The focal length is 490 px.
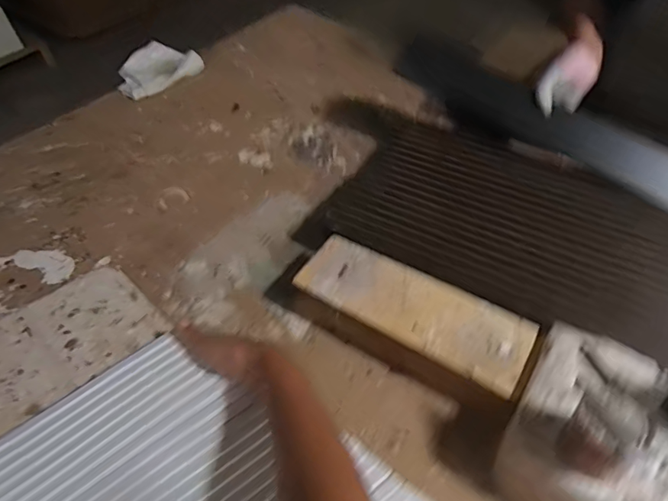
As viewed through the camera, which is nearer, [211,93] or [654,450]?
[654,450]

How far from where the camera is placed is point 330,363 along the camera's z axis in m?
0.672

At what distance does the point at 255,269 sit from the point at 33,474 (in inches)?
15.52

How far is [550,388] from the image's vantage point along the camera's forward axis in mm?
548

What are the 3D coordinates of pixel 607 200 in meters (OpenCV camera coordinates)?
(0.432, -0.079, 0.765)

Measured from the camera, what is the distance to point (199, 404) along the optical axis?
509 mm

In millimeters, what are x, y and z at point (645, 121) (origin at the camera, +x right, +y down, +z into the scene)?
(477, -198, 740)

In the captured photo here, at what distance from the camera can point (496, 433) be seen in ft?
1.817

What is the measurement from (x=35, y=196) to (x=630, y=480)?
87.7 cm

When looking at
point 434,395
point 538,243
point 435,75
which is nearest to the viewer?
point 434,395

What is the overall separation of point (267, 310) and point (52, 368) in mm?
281

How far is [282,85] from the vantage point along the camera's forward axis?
3.415 ft

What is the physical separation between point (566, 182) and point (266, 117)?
59.0cm

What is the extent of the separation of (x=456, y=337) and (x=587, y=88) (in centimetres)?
47.5

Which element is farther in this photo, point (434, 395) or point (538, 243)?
point (538, 243)

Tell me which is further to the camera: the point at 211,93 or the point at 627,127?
the point at 211,93

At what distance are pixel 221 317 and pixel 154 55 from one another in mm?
598

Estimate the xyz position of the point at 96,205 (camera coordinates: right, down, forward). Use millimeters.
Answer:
(-380, -72, 802)

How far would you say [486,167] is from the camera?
81.7 centimetres

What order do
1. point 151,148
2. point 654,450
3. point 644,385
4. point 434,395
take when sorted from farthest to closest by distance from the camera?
point 151,148 → point 434,395 → point 644,385 → point 654,450

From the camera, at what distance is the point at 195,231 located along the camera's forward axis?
0.793m

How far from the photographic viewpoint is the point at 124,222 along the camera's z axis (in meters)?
0.795

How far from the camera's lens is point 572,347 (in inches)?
22.73
